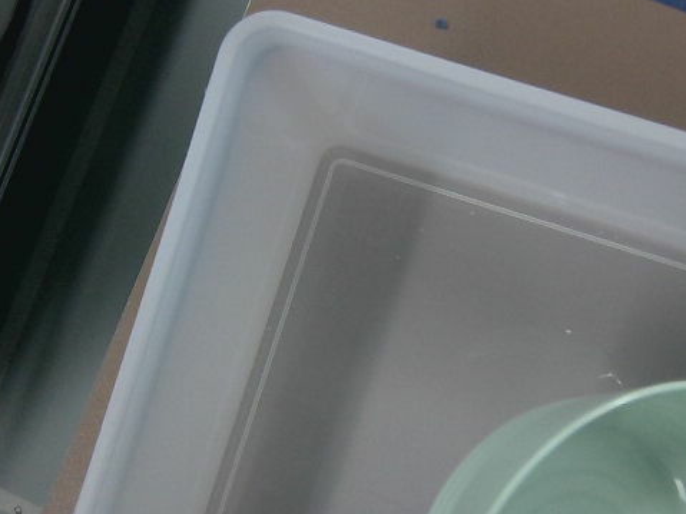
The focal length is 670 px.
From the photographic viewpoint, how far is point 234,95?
7.14 inches

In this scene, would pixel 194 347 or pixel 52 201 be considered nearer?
pixel 194 347

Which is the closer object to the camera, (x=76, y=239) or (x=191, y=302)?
(x=191, y=302)

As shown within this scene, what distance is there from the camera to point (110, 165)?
1.190 metres

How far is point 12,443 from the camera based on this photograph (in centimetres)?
121.7

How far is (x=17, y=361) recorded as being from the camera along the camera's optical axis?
3.968 feet

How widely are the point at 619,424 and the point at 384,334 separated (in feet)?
0.307

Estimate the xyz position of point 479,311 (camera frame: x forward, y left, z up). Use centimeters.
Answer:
(26.2, -5.4, -2.2)

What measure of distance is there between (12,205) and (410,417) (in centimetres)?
104.8

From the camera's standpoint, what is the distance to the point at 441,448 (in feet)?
0.854

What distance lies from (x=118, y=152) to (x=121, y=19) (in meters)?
0.224

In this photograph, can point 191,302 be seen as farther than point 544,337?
No

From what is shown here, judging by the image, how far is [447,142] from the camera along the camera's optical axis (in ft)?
0.790

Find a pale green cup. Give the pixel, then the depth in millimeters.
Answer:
[636, 504], 223 millimeters

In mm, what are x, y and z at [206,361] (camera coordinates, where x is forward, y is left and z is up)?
(237, 48, -37)

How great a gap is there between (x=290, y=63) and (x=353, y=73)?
0.058ft

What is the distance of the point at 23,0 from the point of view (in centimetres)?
109.1

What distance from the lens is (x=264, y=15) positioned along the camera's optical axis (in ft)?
0.571
